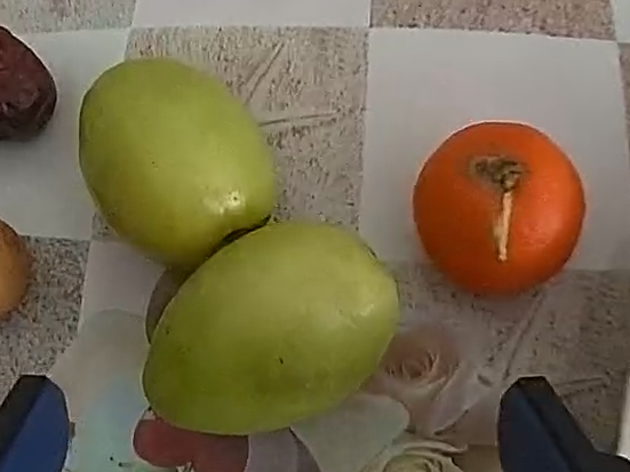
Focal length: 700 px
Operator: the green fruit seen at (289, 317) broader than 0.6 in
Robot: yes
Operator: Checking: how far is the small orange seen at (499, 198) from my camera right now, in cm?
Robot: roughly 12.6 cm
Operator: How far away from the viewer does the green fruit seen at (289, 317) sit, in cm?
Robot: roughly 12.1 cm
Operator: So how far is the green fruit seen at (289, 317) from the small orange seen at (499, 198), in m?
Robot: roughly 0.044 m
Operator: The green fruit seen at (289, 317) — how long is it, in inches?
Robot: roughly 2.0 in
